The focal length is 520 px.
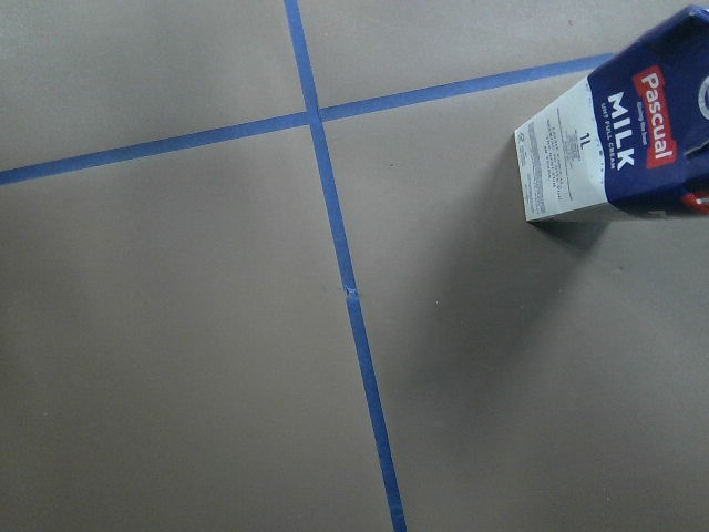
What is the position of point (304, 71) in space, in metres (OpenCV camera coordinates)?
(-0.038, -0.146, 0.381)

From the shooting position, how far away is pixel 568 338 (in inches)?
15.49

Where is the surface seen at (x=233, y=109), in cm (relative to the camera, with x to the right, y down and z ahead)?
(-9.0, -11.8, 37.9)

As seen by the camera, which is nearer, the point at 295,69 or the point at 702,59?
the point at 702,59

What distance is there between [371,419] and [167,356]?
0.158 meters

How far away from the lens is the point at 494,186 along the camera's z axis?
389 millimetres

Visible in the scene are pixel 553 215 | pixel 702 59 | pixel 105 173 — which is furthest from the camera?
pixel 105 173

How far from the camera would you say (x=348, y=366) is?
15.20 inches

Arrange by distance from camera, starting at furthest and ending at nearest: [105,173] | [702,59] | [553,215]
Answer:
1. [105,173]
2. [553,215]
3. [702,59]

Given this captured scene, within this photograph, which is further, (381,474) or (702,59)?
(381,474)

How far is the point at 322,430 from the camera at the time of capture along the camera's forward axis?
0.386 meters

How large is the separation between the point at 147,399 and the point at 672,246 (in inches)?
16.29

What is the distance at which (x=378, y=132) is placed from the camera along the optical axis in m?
0.384

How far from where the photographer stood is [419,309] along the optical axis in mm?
388

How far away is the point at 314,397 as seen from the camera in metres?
0.385

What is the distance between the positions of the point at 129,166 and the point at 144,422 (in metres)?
0.188

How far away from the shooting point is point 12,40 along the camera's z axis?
14.61 inches

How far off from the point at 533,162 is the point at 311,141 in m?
0.160

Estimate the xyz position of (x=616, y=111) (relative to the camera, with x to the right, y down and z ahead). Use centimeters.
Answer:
(13.4, -8.1, 26.4)

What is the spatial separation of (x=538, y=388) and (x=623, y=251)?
123 mm

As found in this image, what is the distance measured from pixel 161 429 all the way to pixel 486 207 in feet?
0.962

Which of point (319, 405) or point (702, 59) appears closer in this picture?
point (702, 59)

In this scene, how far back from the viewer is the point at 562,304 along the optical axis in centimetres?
39.3
